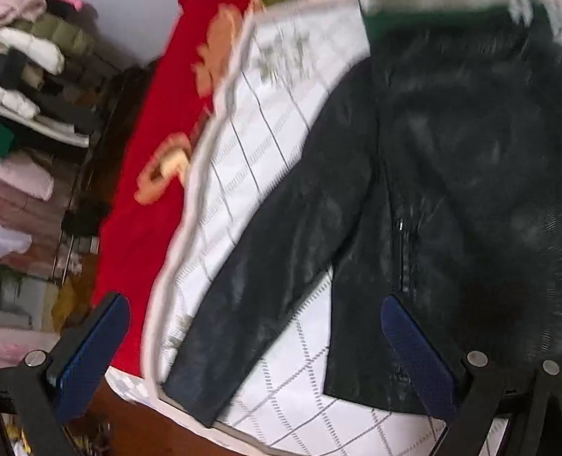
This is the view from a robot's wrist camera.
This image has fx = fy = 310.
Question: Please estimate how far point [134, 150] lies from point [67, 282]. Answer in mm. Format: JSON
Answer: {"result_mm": 813}

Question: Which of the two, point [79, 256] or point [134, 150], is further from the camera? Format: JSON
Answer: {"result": "point [79, 256]"}

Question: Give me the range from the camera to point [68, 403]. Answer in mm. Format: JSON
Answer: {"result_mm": 62}

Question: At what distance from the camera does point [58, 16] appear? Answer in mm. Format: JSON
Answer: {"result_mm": 738}

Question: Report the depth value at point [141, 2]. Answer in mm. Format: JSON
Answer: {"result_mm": 836}

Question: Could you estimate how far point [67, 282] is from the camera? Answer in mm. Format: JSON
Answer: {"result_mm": 1002}

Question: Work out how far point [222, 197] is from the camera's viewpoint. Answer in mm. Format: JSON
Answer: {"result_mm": 438}

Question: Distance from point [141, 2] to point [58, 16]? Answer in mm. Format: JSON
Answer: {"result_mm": 363}

